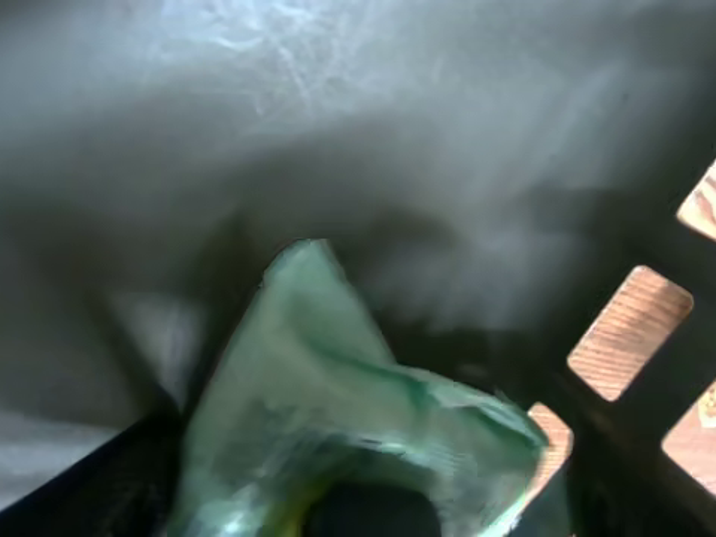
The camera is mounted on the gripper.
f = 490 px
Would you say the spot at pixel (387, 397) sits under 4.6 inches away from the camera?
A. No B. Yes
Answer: B
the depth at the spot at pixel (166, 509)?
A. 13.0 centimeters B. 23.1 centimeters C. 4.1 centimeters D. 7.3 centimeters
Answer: D
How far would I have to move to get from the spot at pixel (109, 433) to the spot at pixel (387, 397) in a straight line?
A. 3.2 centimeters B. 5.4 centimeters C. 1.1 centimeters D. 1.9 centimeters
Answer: B
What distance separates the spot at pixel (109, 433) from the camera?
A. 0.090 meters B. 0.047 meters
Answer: A
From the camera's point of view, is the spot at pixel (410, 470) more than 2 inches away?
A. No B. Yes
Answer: B
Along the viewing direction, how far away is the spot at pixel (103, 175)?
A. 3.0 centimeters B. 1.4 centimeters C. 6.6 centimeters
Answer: C
